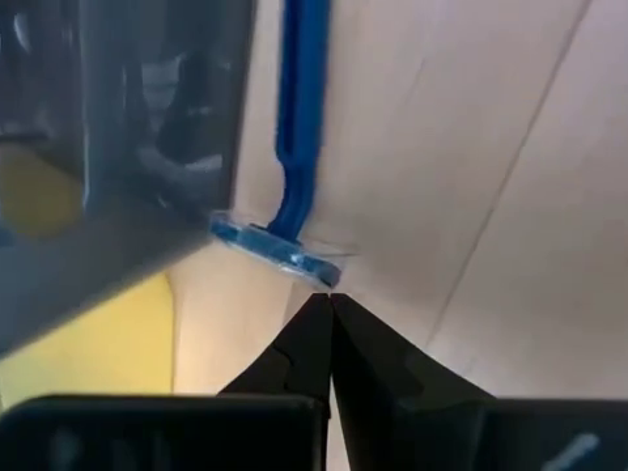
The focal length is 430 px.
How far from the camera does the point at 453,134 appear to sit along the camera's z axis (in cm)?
9.7

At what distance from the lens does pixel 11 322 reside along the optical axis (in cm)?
8.6

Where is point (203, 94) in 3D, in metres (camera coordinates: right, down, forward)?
(-0.030, -0.038, 0.112)

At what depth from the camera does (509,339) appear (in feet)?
0.33

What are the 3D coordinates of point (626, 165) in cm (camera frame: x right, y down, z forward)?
(5.8, -1.3, 8.1)

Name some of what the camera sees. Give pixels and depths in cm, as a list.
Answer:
- blue razor (292, 145): 11.5 cm

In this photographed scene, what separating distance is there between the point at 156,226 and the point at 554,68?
3.90 inches

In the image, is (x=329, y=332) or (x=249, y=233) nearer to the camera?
(x=329, y=332)

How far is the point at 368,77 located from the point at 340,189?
29 millimetres

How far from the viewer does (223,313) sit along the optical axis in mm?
158

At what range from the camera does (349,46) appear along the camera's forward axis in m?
0.11

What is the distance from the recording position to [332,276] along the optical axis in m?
0.12

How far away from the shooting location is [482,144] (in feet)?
0.31

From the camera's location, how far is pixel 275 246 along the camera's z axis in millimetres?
120

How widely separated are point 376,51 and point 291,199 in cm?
4.4

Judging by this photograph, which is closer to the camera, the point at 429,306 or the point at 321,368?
the point at 321,368

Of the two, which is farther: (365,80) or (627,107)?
(365,80)

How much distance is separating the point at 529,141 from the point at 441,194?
21mm
